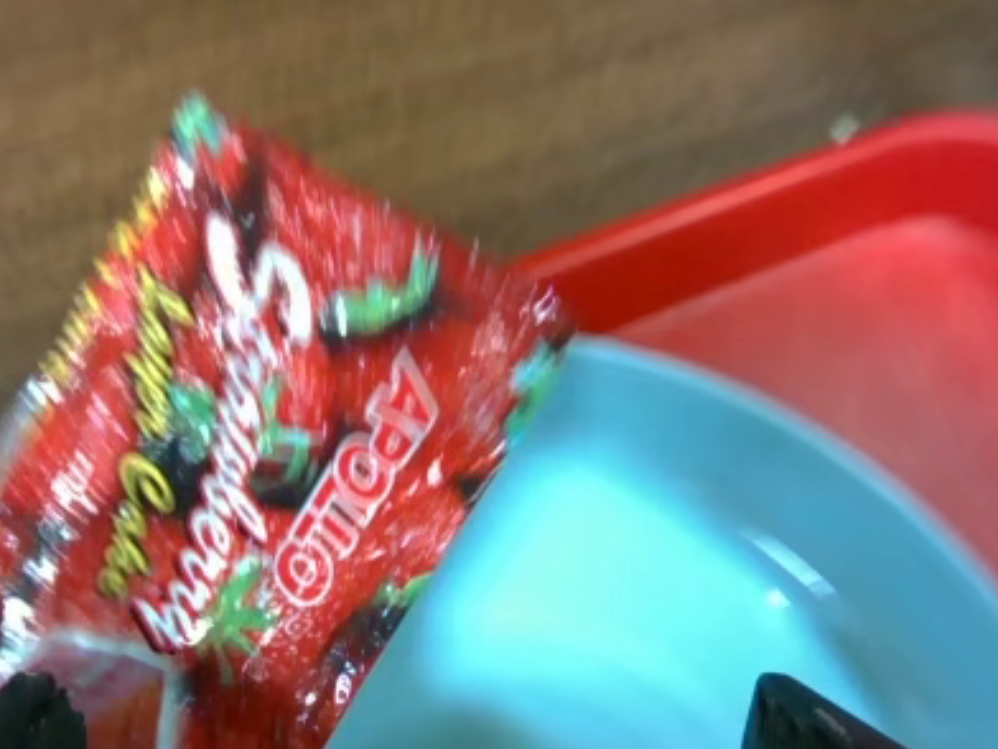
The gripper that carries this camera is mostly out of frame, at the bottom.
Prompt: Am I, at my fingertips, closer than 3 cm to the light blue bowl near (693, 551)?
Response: No

